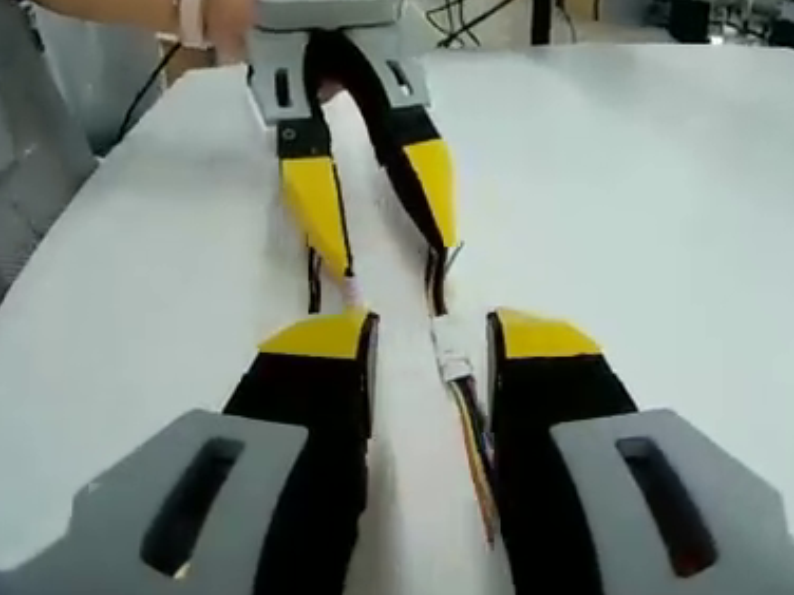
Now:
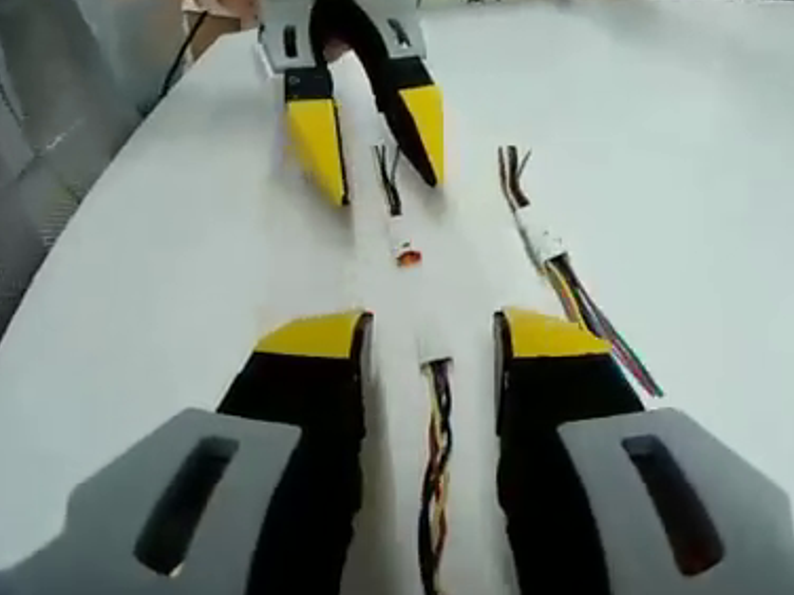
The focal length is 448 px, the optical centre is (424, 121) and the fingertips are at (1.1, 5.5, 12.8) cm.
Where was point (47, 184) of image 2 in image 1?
[11, 223]
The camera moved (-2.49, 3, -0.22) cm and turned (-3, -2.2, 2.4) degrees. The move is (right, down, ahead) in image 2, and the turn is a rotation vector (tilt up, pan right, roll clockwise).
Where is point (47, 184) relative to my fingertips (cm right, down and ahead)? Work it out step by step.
Match in image 1: (11, 223)
Lens distortion: too large to triangulate
Estimated depth ≈ 21.1 cm
Right of the camera ≈ -24.3 cm
Down from the camera ≈ 4.1 cm
From the fingertips = (right, down, depth) - fingertips = (-24.3, 4.1, 21.1) - (1.1, 5.5, 12.8) = (-25.4, -1.4, 8.3) cm
Between the fingers? no
